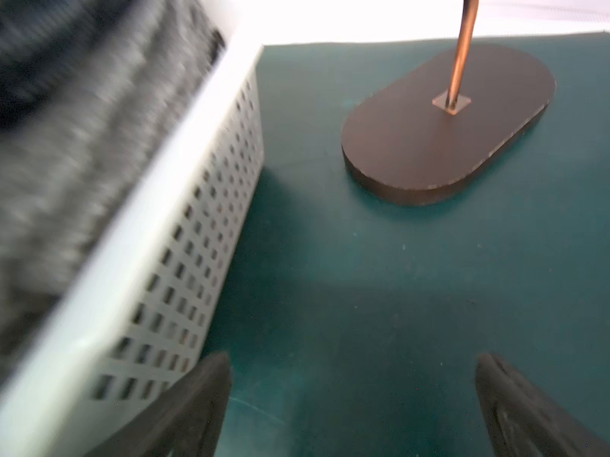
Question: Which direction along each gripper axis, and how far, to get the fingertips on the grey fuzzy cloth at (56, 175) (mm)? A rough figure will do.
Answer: left by 88 mm, then up by 67 mm, then forward by 11 mm

